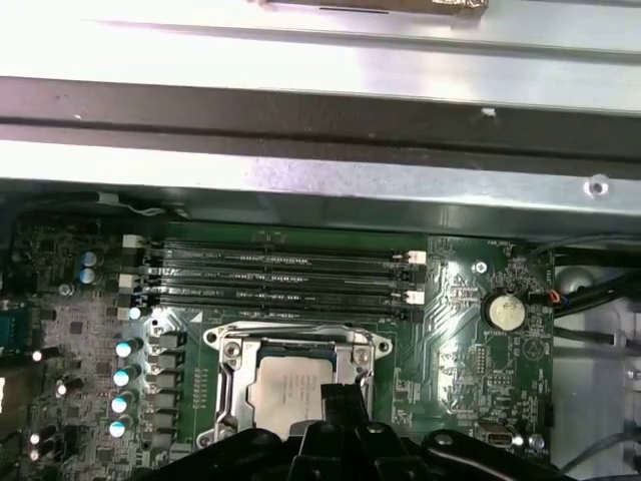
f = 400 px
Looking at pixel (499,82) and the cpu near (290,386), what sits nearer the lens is the cpu near (290,386).
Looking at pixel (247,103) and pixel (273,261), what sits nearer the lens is pixel (247,103).
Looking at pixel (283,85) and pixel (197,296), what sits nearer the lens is pixel (197,296).
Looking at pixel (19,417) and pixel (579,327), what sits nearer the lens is pixel (19,417).
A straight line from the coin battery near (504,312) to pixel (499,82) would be 0.15 metres long.
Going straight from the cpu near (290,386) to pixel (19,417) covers 0.14 metres.
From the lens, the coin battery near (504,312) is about 0.22 metres away.
